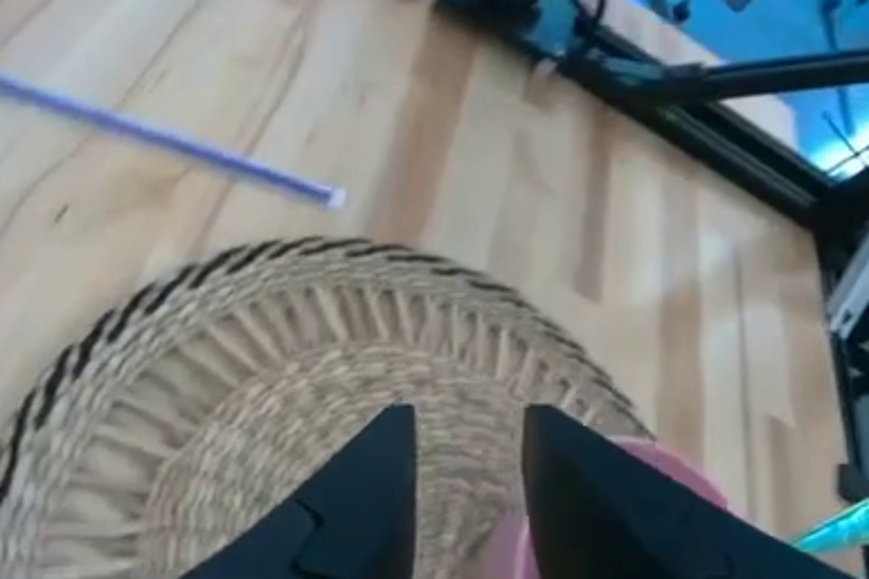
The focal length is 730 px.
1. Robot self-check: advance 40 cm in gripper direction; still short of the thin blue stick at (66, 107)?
Nope.
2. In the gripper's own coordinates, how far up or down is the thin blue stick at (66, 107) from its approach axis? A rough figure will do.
Up 3 cm.
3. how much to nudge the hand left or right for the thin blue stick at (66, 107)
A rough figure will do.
Left 19 cm.
